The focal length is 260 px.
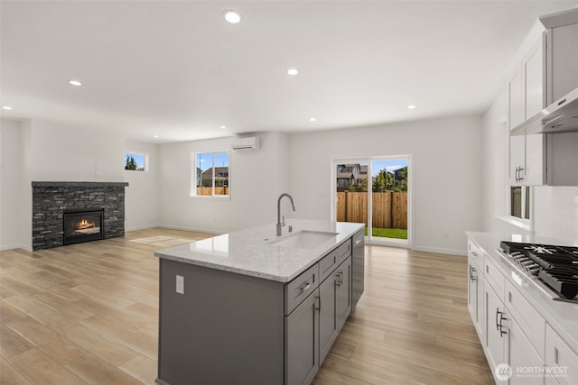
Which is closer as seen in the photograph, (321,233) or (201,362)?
(201,362)

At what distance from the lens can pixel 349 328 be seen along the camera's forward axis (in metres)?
2.47

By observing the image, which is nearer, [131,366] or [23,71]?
[131,366]

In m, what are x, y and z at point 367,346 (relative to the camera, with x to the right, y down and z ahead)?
(0.65, 1.29, 2.20)

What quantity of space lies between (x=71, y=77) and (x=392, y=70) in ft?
12.8

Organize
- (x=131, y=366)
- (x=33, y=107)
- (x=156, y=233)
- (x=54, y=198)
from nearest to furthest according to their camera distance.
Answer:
(x=131, y=366) → (x=33, y=107) → (x=54, y=198) → (x=156, y=233)

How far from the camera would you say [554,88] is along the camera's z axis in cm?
152

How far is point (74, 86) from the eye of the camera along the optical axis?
353 cm

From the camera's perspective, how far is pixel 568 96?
3.50 ft

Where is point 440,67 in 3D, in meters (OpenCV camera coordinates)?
(1.69, -1.40, 2.94)

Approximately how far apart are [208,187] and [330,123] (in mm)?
4084

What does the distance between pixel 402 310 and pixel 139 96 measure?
14.9 feet

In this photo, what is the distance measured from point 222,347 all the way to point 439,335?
6.44ft

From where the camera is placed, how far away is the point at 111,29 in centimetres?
225

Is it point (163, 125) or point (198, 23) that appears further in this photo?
point (163, 125)

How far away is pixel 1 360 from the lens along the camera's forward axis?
202 centimetres

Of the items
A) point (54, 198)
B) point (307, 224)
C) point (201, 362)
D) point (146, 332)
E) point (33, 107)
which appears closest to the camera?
point (201, 362)

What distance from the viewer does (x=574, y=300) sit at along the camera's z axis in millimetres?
1037

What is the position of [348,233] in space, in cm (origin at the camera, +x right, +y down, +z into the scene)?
(56, 39, 247)

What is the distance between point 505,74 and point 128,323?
194 inches

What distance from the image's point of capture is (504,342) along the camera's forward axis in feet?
4.80

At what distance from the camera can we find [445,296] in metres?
3.17

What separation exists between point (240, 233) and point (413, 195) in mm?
4241
